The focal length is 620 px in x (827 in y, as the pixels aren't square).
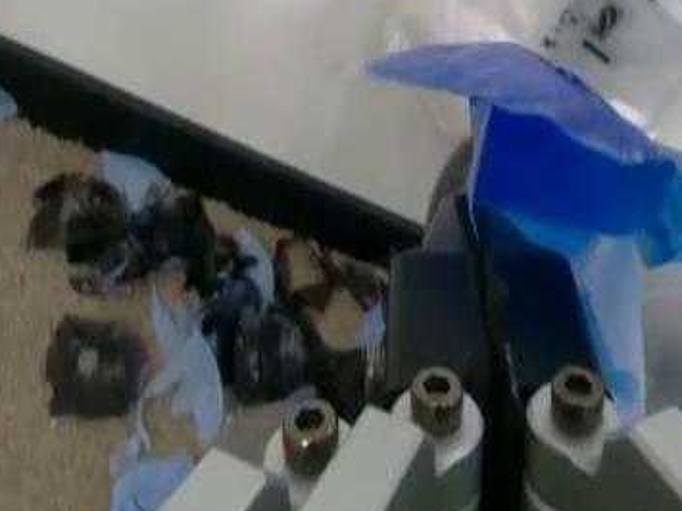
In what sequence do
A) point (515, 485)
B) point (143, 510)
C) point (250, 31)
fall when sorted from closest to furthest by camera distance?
point (515, 485) < point (143, 510) < point (250, 31)

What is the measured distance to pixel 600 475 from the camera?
80 mm

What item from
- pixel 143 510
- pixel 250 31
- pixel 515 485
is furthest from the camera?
pixel 250 31

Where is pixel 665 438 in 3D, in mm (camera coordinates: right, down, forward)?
(39, 17, 71)

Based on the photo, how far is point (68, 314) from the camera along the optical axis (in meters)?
0.450

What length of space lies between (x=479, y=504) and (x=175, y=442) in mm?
367

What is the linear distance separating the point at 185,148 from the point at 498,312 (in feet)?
1.502

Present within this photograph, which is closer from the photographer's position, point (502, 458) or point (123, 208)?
point (502, 458)

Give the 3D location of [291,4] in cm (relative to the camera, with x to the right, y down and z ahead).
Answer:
(-3.6, -13.9, 46.7)

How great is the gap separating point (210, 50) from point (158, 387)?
0.191 meters

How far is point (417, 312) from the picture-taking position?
0.108m

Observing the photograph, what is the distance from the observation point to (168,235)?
50.6 cm

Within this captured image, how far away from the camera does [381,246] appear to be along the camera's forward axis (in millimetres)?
585

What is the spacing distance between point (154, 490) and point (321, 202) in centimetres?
23.4

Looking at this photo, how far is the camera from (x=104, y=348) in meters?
0.447

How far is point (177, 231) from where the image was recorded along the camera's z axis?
0.514 meters

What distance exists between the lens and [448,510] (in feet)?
0.288

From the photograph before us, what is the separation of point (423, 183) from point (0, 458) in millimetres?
347

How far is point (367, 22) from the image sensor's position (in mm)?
474

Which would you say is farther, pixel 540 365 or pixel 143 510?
pixel 143 510

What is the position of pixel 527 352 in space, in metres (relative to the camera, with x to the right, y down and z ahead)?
(0.030, 0.012, 0.097)

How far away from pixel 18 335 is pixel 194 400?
0.115m

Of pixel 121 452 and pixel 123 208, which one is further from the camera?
pixel 123 208
